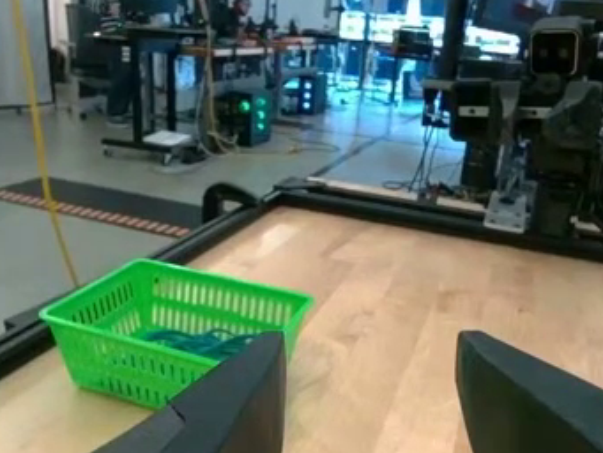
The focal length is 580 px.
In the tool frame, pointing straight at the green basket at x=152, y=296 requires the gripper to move down.
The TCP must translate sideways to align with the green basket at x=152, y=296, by 0.14 m left.
